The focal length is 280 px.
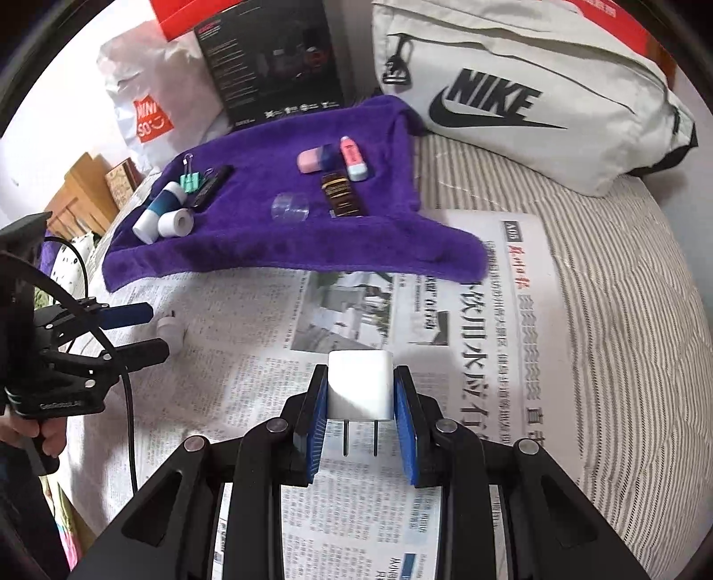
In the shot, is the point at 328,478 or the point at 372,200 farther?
the point at 372,200

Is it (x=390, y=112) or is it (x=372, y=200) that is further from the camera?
(x=390, y=112)

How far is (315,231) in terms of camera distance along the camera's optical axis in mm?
167

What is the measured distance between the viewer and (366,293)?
0.179m

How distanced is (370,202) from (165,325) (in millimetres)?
189

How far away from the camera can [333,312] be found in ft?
0.579

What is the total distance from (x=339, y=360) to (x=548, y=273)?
0.152 m

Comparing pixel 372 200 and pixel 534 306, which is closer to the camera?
pixel 534 306

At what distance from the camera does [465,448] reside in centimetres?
6.7

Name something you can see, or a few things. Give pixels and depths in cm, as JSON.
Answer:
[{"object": "white plug charger", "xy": [359, 385], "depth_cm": 10.3}, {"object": "newspaper", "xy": [473, 339], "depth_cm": 15.1}]

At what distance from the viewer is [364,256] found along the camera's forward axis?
0.176m

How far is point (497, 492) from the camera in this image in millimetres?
96

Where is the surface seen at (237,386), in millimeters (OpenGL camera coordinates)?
(-80, -53, -158)

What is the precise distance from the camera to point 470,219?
0.634 ft

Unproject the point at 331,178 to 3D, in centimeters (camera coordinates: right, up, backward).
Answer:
(-2.7, 11.1, -22.6)

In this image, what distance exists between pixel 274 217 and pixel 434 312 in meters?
0.144

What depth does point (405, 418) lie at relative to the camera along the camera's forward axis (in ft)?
0.278

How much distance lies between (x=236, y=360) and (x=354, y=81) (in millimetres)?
463
